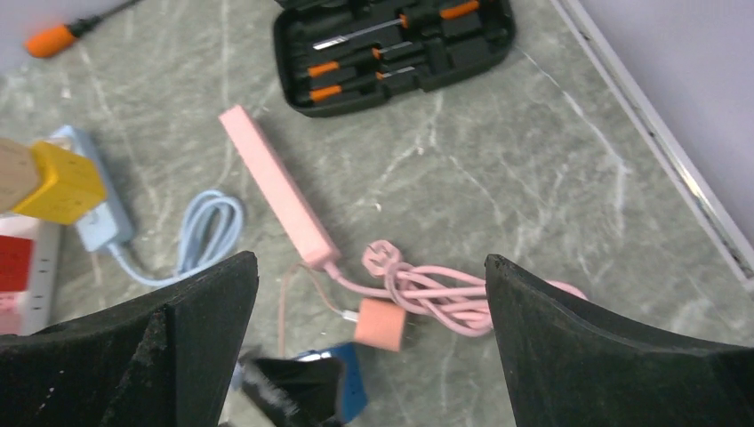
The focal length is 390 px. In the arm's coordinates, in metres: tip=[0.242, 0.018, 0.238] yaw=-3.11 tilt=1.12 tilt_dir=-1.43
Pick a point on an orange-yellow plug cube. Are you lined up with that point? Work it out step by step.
Orange-yellow plug cube: pixel (69, 195)
Spot straight below the gripper: (427, 286)
Gap right in the picture ≈ -0.370 m
Gap up in the picture ≈ 0.095 m
Picture right, in the arm's axes = (cos(yaw), sin(yaw)) = (cos(-3.11), sin(-3.11)) = (-1.000, -0.032)
Picture up, in the arm's axes = (-sin(yaw), cos(yaw)) = (0.032, -1.000)
Move = gap right × picture right + gap up × picture up = -0.370 × (-1.000, -0.032) + 0.095 × (0.032, -1.000) = (0.373, -0.083) m
Goal = tip + move = (0.242, 0.018) + (0.373, -0.083) = (0.615, -0.065) m
Distance to move = √(0.373² + (-0.083)²) = 0.382 m
Lined up (within 0.02 m)? 0.382 ≥ 0.02, so no
